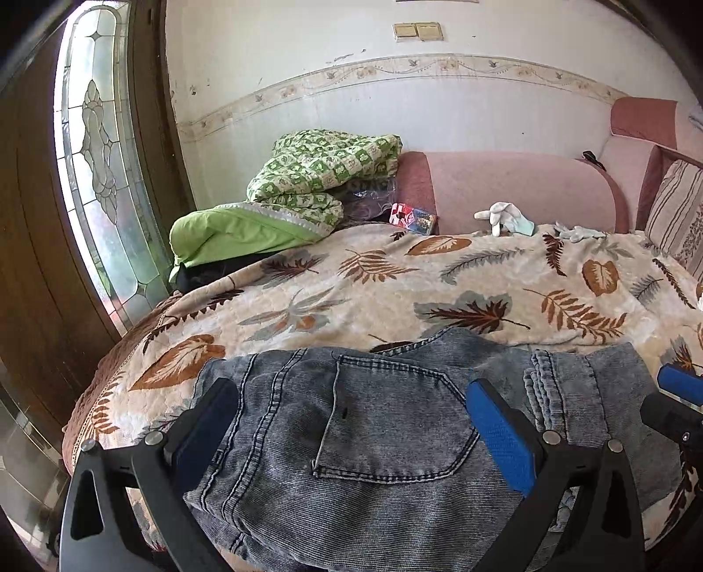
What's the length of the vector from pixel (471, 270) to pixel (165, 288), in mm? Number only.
1018
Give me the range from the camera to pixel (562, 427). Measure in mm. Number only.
146
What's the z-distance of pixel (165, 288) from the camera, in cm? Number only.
86
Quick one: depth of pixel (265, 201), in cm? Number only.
58
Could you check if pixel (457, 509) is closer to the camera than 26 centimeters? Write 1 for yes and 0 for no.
1
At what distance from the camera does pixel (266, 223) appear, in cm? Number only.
56
